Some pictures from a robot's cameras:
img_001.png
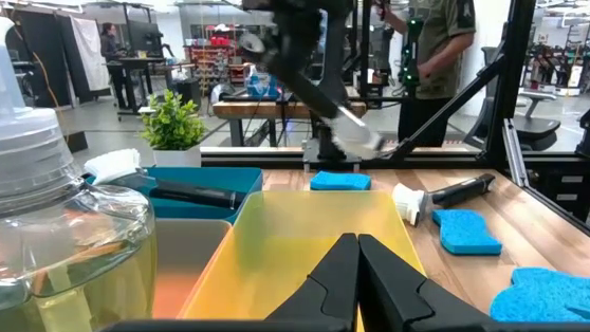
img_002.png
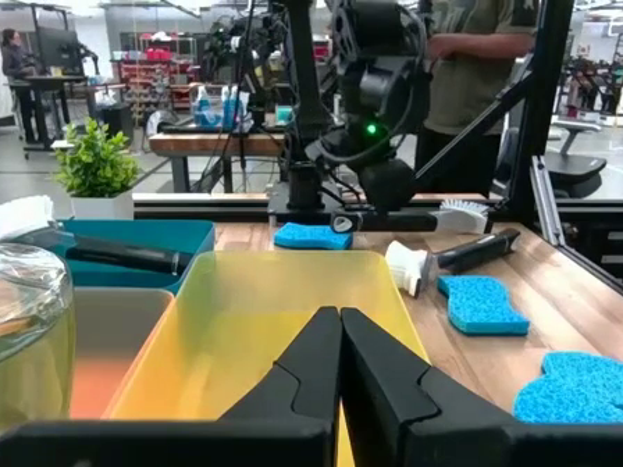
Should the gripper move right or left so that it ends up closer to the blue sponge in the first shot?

right

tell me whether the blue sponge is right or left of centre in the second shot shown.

right

